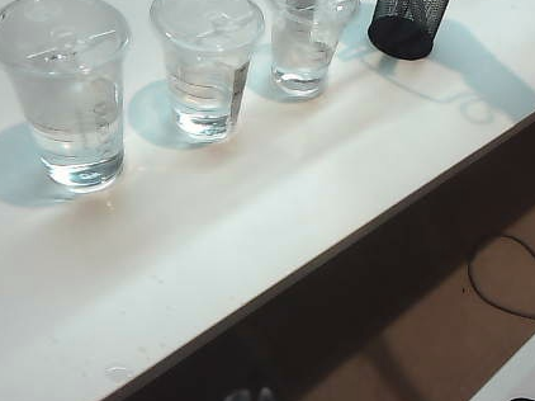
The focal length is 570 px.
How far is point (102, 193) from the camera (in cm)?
51.0
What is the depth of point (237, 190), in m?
0.537
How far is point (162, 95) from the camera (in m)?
0.599
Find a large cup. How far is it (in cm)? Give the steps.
Pixel: (64, 89)
Opposite edges: (23, 111), (123, 63)
Apparent size = sqrt((123 - 23)^2 + (111 - 63)^2) = 111 px
Actual size: about 8.2 cm
Distance from the camera = focal length * actual size / apparent size = 570 * 8.2 / 111 = 42.1 cm
